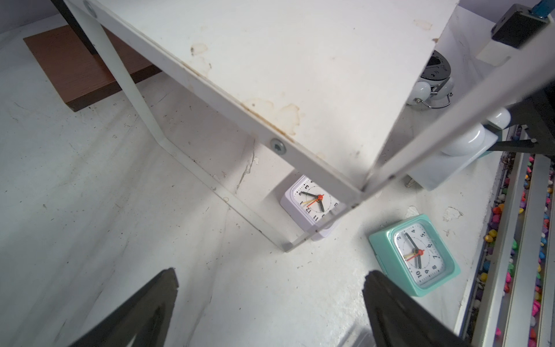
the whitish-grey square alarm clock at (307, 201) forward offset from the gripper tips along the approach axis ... 12.0 centimetres
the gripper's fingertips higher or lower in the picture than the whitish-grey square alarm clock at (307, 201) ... lower
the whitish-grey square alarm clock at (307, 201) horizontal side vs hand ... right
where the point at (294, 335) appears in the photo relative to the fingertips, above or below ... below
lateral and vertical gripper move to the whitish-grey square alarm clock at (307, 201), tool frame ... right: 3.9 centimetres and down: 4.1 centimetres
